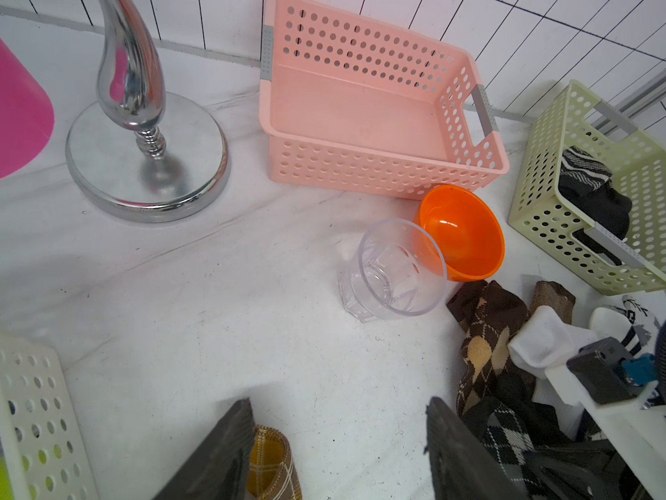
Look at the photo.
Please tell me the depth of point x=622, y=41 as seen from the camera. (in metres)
0.461 metres.
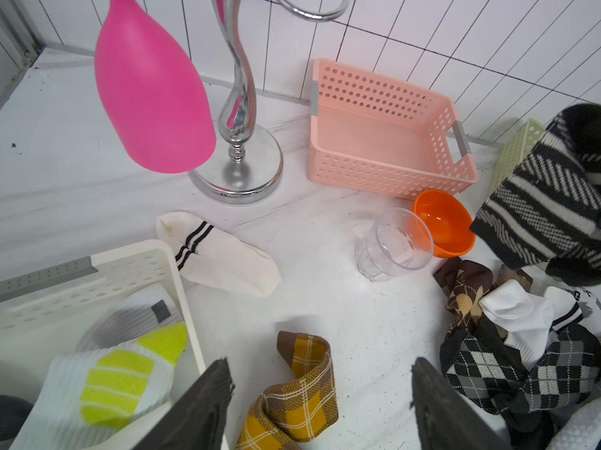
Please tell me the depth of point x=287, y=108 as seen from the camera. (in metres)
0.490 metres.
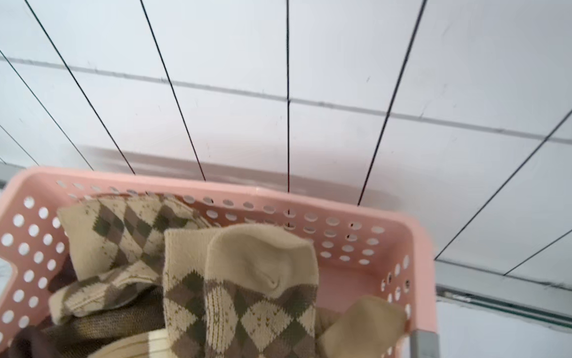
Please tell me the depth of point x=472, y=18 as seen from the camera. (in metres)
0.145 metres.
